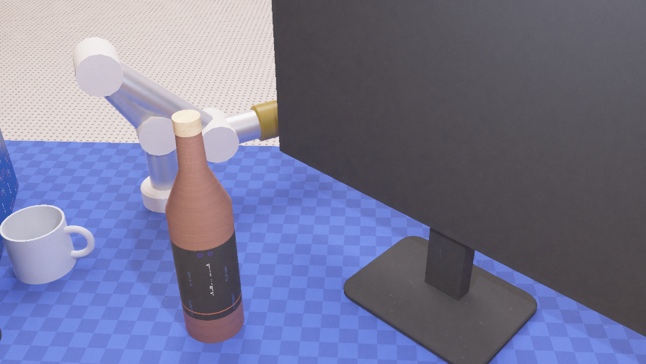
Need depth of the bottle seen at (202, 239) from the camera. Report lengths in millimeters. 725 mm
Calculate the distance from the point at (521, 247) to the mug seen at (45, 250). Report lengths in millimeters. 624 mm
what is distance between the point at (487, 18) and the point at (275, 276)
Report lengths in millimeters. 465 mm
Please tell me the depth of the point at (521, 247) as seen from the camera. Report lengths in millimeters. 734 mm
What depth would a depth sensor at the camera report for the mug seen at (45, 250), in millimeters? 886 mm
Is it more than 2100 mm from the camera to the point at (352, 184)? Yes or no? no
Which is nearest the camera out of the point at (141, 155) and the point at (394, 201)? the point at (394, 201)
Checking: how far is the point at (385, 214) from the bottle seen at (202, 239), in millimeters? 391 mm
